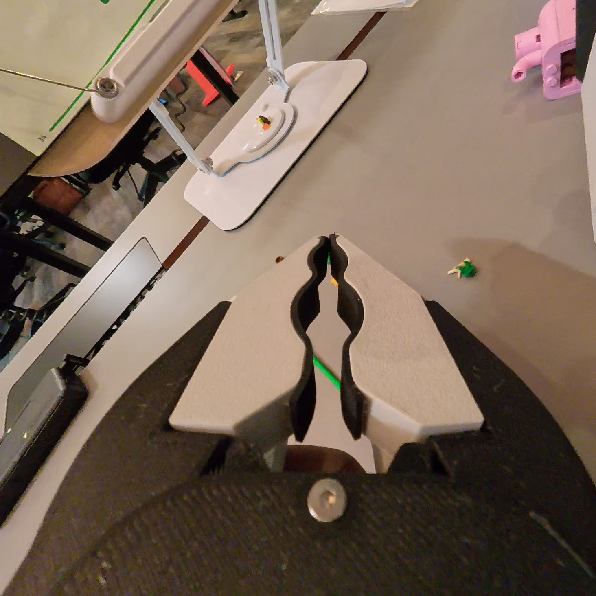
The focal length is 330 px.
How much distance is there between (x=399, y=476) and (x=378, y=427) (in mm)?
18

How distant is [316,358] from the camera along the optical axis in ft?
0.66

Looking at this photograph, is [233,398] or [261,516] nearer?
[261,516]

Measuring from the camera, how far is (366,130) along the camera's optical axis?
27.0 centimetres

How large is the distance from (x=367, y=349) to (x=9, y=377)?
1.850ft

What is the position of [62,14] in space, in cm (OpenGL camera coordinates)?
(-13.5, 16.5, -19.6)

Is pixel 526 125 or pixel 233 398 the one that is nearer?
pixel 233 398

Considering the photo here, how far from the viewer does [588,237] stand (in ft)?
0.45

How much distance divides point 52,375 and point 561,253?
433 millimetres

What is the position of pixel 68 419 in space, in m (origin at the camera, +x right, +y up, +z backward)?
(-0.207, -0.110, -0.337)

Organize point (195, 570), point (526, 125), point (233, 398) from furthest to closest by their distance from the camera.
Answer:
point (526, 125) > point (233, 398) > point (195, 570)

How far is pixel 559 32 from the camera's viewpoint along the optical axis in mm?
152

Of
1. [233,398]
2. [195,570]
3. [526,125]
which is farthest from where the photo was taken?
[526,125]

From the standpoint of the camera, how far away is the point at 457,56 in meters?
0.24

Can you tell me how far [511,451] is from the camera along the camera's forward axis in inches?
2.29

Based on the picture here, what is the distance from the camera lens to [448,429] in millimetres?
63

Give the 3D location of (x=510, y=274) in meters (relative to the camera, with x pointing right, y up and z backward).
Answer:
(0.108, 0.012, -0.154)

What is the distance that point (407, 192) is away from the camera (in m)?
0.21

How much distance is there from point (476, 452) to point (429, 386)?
0.01m

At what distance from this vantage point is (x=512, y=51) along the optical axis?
210mm

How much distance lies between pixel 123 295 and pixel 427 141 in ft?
1.17

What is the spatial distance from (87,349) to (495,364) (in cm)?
42.0
